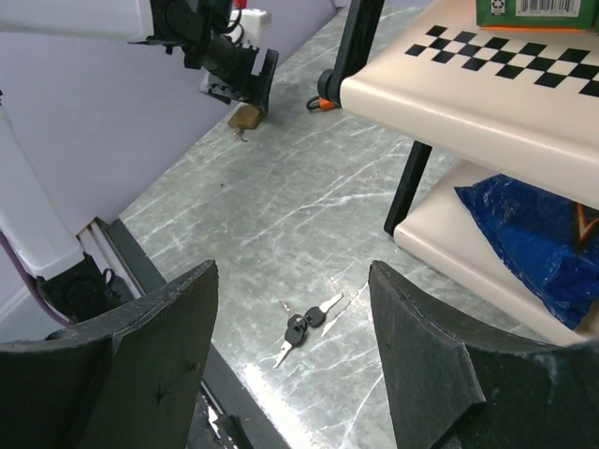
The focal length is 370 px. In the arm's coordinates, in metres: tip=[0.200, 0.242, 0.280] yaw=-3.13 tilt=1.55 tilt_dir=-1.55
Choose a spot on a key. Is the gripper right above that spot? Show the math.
Key: pixel (314, 317)
Where the gripper would land: (416, 406)
Gap right in the picture ~ -0.097 m
Gap up in the picture ~ 0.102 m
Picture right, in the arm's axes = (cos(yaw), sin(yaw)) = (cos(-3.13), sin(-3.13)) = (-1.000, -0.012)
Picture up, in the arm's axes = (-sin(yaw), cos(yaw)) = (0.012, -1.000)
Move = gap right * picture right + gap up * picture up = -0.097 * (-1.000, -0.012) + 0.102 * (0.012, -1.000) = (0.098, -0.101) m
New position = tip + move = (0.200, 0.242) + (0.098, -0.101) = (0.298, 0.141) m
Length of the move = sqrt(0.098**2 + (-0.101)**2) = 0.141 m
Lined up (within 0.02 m)? 0.141 >= 0.02, so no
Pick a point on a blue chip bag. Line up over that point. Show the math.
Blue chip bag: pixel (544, 234)
Where the gripper would land: (416, 406)
Gap right in the picture ~ 0.143 m
Gap up in the picture ~ 0.111 m
Picture right, in the arm's axes = (cos(yaw), sin(yaw)) = (cos(-3.13), sin(-3.13)) = (-1.000, -0.012)
Picture up, in the arm's axes = (-sin(yaw), cos(yaw)) = (0.012, -1.000)
Move = gap right * picture right + gap up * picture up = 0.143 * (-1.000, -0.012) + 0.111 * (0.012, -1.000) = (-0.142, -0.113) m
New position = tip + move = (0.200, 0.242) + (-0.142, -0.113) = (0.058, 0.129) m
Length of the move = sqrt((-0.142)**2 + (-0.113)**2) = 0.181 m
Lined up before moving (within 0.02 m)? 0.181 >= 0.02, so no
